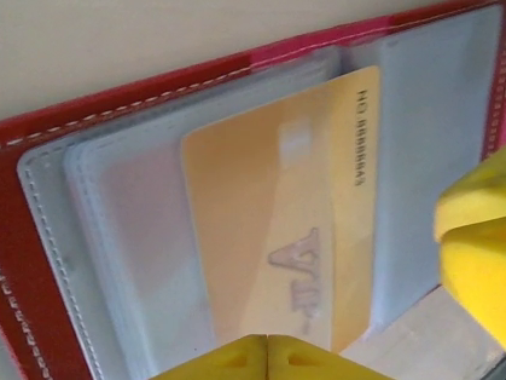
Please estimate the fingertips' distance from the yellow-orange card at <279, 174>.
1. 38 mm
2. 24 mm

1

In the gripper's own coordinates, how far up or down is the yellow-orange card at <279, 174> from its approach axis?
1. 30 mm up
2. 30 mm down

1

